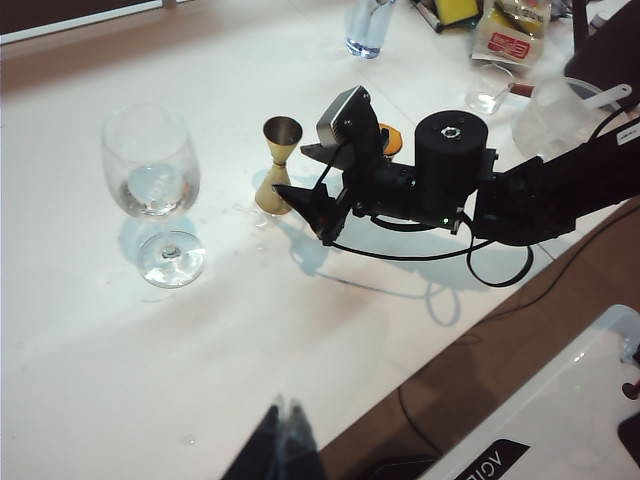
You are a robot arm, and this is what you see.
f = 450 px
Moving straight along its axis, the tool tip reaches the level of the jigger after 42.9 cm.
The arm's lateral step to align the jaws with the jigger is 4.4 cm to the left.
